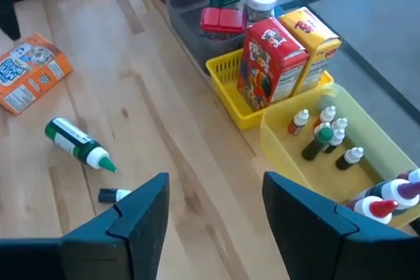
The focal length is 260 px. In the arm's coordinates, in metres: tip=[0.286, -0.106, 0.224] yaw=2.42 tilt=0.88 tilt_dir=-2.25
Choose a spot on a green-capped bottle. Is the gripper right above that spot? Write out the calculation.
Green-capped bottle: pixel (76, 143)
Going straight down, the gripper lands at: (215, 254)
Offset right in the image ≈ -0.179 m
Offset up in the image ≈ 0.131 m
Image right, in the arm's axes = (cos(yaw), sin(yaw)) = (cos(2.42), sin(2.42)) = (-0.751, 0.661)
Image up, in the arm's axes = (-sin(yaw), cos(yaw)) = (-0.661, -0.751)
Move = offset right × image right + offset up × image up = -0.179 × (-0.751, 0.661) + 0.131 × (-0.661, -0.751) = (0.048, -0.217) m
Goal = tip + move = (0.286, -0.106) + (0.048, -0.217) = (0.334, -0.323) m
Length of the move = √(0.048² + (-0.217)²) = 0.222 m
Lined up (within 0.02 m)? 0.222 ≥ 0.02, so no
